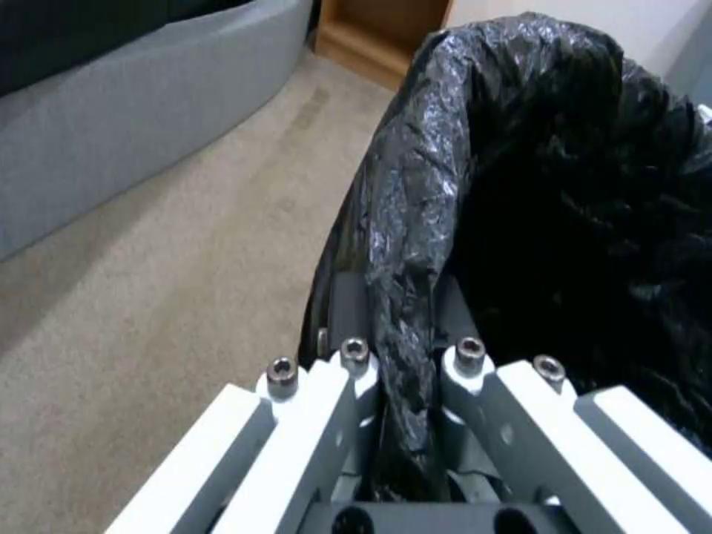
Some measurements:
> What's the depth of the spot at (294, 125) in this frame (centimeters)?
91.8
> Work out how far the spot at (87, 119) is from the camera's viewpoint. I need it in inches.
19.5
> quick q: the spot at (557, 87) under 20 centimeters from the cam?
Yes
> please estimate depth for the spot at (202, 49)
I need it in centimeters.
65.0
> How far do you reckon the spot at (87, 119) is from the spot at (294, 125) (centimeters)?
48.9
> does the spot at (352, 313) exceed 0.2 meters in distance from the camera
No
